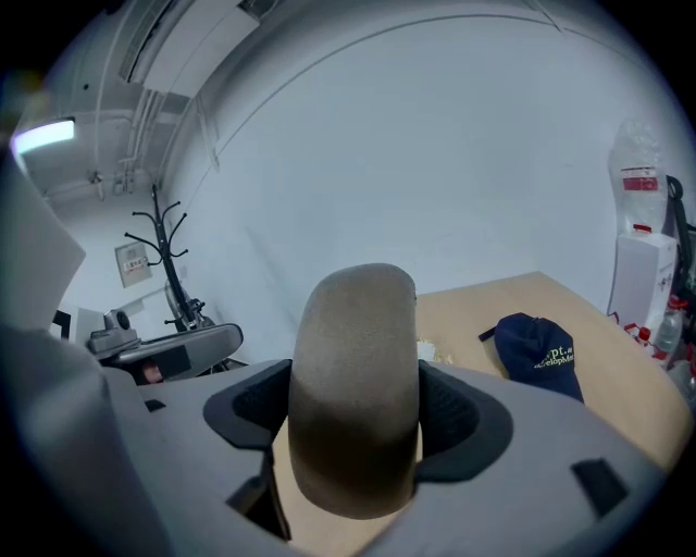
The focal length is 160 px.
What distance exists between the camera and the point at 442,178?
1.936 ft

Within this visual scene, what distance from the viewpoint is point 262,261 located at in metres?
1.170

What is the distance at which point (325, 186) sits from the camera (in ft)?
2.630

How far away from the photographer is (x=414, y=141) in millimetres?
578

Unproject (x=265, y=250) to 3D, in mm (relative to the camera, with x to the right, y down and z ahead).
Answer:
(-622, -205, 1121)

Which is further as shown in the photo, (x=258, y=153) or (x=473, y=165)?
(x=258, y=153)

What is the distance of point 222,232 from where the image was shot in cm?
129.2

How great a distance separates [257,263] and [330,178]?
865 millimetres

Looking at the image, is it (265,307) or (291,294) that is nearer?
(291,294)

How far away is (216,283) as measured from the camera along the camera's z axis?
163.0 cm

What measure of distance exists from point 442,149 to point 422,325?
0.732 meters

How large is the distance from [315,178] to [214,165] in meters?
1.238

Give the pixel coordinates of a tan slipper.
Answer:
(353, 370)

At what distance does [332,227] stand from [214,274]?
1666 mm

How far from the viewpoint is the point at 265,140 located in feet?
2.772

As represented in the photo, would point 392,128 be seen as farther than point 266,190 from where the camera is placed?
No

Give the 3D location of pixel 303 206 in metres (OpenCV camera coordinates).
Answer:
(-0.270, -0.419, 0.886)

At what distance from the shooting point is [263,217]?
103.1 cm
